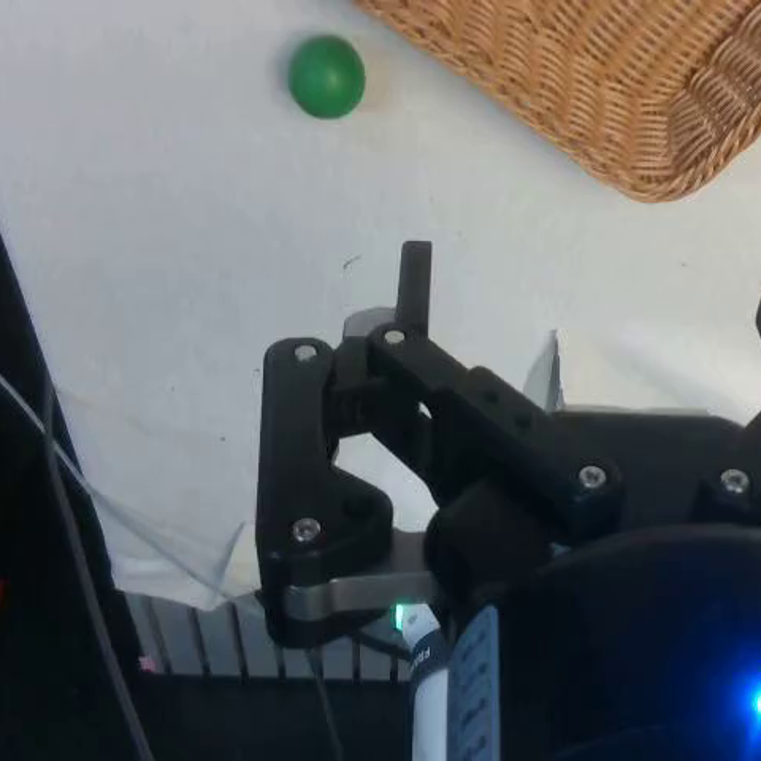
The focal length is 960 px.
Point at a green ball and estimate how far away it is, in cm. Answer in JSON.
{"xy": [325, 70], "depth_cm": 52.1}
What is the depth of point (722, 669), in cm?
10.3
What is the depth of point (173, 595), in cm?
91.0
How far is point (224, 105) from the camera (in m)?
0.57
